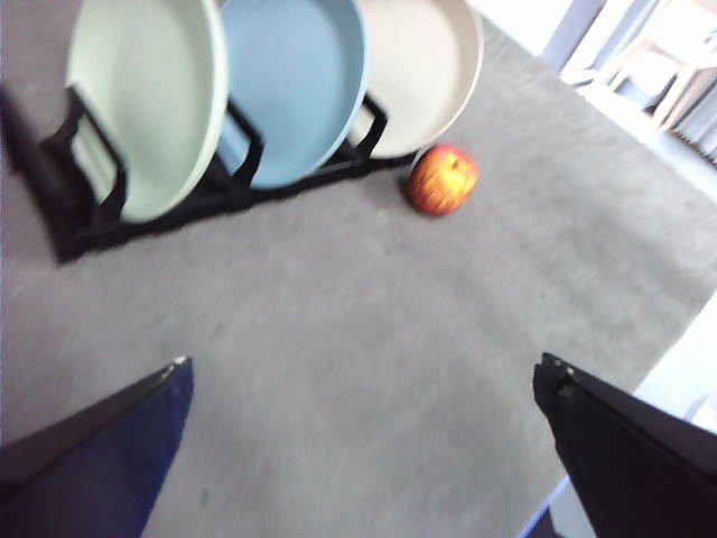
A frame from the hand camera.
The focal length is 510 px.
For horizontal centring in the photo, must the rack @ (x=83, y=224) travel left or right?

Right.

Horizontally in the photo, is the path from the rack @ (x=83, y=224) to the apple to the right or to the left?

Right.

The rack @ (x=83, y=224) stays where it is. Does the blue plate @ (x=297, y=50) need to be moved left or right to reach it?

Left.

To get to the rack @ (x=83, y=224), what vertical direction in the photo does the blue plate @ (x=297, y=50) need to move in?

Down.

